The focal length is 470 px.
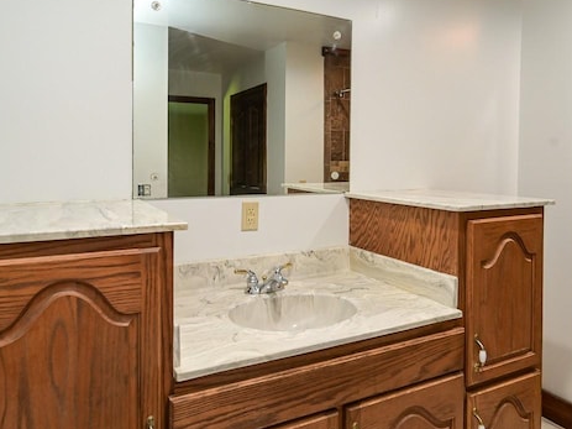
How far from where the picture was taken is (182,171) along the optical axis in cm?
168

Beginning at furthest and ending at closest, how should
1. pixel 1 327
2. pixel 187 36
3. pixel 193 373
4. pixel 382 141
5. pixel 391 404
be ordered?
pixel 382 141 → pixel 187 36 → pixel 391 404 → pixel 193 373 → pixel 1 327

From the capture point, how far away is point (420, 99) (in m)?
2.15

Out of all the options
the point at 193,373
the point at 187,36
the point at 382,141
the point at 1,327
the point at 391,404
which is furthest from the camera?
the point at 382,141

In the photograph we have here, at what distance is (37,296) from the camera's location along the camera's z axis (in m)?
0.95

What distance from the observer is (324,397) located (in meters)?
1.24

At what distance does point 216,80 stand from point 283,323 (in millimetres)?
904

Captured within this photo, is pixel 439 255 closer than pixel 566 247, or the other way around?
pixel 439 255

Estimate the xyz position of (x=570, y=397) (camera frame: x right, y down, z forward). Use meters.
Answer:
(1.39, 0.89, 2.27)

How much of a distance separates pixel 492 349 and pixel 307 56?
1.28 meters

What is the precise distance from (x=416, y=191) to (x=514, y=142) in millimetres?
775

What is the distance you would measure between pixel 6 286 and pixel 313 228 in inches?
47.0

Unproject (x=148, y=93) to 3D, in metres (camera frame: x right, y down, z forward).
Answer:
(-0.46, -0.41, 1.59)

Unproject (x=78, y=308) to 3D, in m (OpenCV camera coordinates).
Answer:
(-0.41, 0.19, 0.97)

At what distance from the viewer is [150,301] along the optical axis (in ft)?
3.38

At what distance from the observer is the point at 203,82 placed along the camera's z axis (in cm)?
170

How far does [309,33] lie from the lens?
1871 millimetres

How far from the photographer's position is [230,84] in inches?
68.5

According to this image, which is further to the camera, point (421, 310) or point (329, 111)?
point (329, 111)

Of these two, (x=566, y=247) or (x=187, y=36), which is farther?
(x=566, y=247)

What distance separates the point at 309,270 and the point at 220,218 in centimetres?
42

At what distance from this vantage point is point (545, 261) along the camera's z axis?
2358 millimetres

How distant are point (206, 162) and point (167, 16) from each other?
1.67ft
